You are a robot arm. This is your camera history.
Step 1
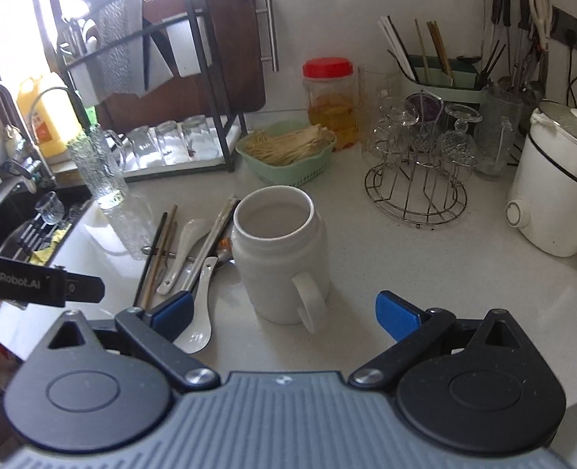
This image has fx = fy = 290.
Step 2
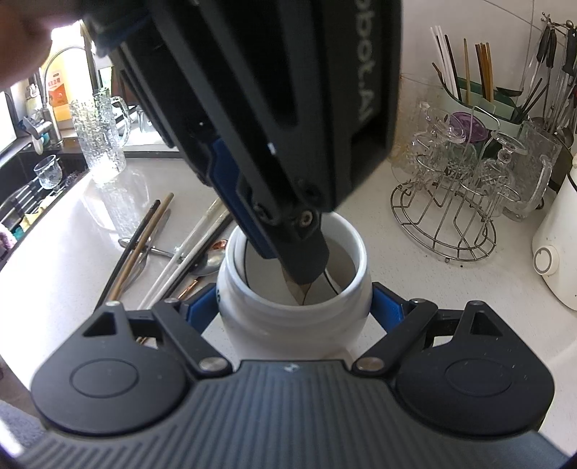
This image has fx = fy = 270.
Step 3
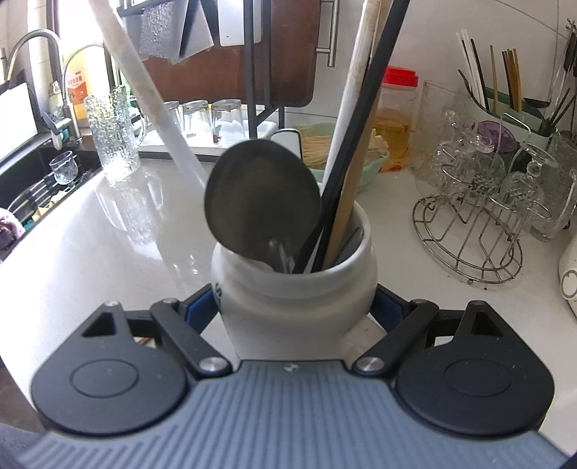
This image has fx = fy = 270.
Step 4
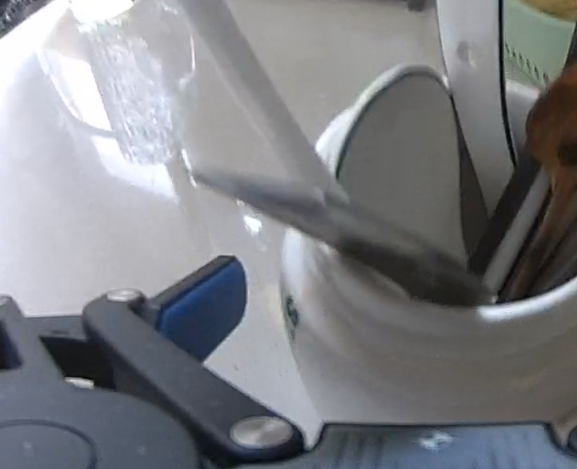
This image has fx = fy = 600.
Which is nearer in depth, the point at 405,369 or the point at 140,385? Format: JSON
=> {"result": "point at 140,385"}
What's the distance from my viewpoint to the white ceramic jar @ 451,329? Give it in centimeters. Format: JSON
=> {"result_cm": 9.2}
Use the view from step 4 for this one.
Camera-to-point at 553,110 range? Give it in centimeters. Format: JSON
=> {"result_cm": 9.5}
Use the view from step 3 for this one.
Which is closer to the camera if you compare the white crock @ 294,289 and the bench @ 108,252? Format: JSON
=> {"result": "white crock"}
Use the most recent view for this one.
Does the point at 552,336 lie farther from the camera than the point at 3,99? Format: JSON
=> {"result": false}
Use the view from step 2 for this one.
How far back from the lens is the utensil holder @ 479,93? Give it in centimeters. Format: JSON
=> {"result_cm": 34.5}
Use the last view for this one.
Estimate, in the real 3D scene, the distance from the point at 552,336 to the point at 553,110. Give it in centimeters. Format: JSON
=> {"result_cm": 4.0}
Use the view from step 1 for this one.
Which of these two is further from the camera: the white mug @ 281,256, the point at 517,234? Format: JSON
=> {"result": "point at 517,234"}
